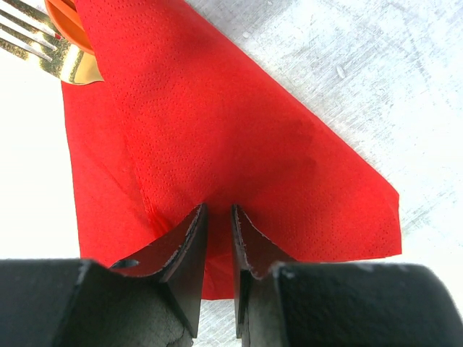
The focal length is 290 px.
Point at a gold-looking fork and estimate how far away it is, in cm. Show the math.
Location: (45, 48)
Edge pixels: (37, 66), (56, 29)
Size in pixels = sqrt((56 - 37)**2 + (66 - 29)**2) = 42 px
Actual size ~ 2.0 cm
Distance = focal length * actual size / size in pixels = 290 * 2.0 / 42 = 13.8 cm
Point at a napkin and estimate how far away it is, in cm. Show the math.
Location: (187, 126)
Edge pixels: (71, 156), (332, 131)
Size in pixels = sqrt((332 - 71)**2 + (156 - 131)**2) = 262 px
Actual size ~ 13.5 cm
Distance = focal length * actual size / size in pixels = 290 * 13.5 / 262 = 14.9 cm
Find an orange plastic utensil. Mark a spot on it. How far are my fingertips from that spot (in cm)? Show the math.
Where the fingertips would meet: pixel (220, 209), depth ~ 14.9 cm
Orange plastic utensil: pixel (63, 14), depth ~ 12.9 cm
Forward = object depth - fingertip depth = 12.9 - 14.9 = -2.0 cm
Right of the fingertips ~ -7.1 cm
Down from the fingertips ~ -9.1 cm
Straight-line distance = sqrt(forward**2 + right**2 + down**2) = sqrt((-2.0)**2 + (-7.1)**2 + (-9.1)**2) = 11.7 cm
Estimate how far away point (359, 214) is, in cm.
14.8
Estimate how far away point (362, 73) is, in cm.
14.1
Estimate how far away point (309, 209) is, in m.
0.148
